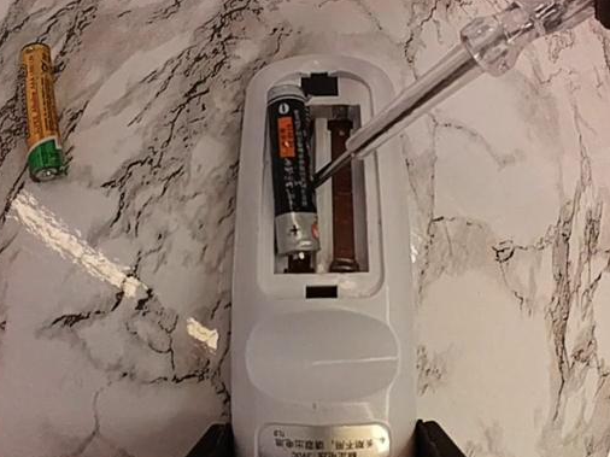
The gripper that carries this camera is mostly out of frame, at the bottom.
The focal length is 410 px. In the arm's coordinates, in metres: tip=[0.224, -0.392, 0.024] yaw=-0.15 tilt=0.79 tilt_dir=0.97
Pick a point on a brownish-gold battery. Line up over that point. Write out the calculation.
Brownish-gold battery: pixel (37, 85)
Spot straight below the gripper: (323, 444)
Gap right in the image ≈ -0.083 m
Gap up in the image ≈ 0.091 m
Image right, in the arm's axes = (cos(yaw), sin(yaw)) = (cos(-0.15), sin(-0.15)) = (0.989, -0.149)
Image up, in the arm's axes = (-sin(yaw), cos(yaw)) = (0.149, 0.989)
Move = gap right · image right + gap up · image up = -0.083 · (0.989, -0.149) + 0.091 · (0.149, 0.989) = (-0.069, 0.102) m
Target = tip + move = (0.224, -0.392) + (-0.069, 0.102) = (0.155, -0.290) m
Distance to move = √((-0.069)² + 0.102²) = 0.123 m
Already lined up (within 0.02 m)? 0.123 ≥ 0.02, so no
